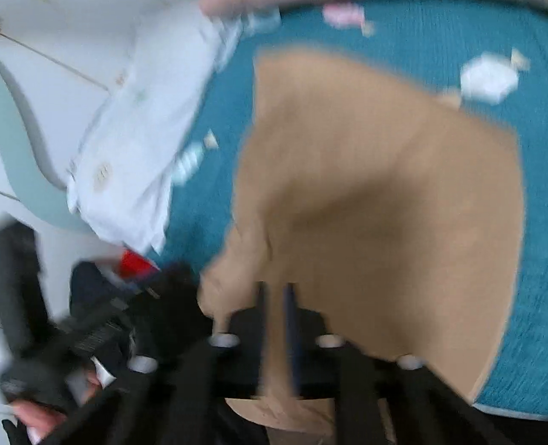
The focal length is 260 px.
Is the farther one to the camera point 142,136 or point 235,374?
point 142,136

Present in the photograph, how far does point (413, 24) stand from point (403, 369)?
441 mm

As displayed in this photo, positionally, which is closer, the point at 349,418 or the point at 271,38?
the point at 349,418

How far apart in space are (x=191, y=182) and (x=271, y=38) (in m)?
0.33

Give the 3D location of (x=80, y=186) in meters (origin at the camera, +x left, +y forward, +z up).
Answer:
(0.473, 0.515, 0.090)

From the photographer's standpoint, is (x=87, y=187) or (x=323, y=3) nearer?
(x=323, y=3)

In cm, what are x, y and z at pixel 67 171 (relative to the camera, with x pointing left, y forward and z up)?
(55.2, 54.0, 14.0)

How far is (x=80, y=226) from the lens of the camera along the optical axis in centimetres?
56.8

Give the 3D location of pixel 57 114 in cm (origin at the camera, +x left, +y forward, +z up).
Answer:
(57.7, 48.2, 29.3)

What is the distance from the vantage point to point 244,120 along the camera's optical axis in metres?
0.41

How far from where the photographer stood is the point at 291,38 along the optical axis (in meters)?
0.41

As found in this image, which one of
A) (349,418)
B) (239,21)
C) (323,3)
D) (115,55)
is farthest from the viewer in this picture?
(115,55)

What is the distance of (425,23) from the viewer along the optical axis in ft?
0.86

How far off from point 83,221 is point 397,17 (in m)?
0.83

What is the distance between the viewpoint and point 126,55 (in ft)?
1.96

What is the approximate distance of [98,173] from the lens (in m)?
0.50

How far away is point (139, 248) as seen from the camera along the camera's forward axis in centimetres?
49.0

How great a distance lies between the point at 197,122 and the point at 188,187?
146mm

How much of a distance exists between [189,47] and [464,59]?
546 mm

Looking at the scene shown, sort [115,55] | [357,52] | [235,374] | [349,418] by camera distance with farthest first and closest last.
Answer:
[115,55] > [357,52] > [235,374] > [349,418]

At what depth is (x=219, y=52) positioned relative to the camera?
0.50m

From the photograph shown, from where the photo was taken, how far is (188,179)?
453 millimetres

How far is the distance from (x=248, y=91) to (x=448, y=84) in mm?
328
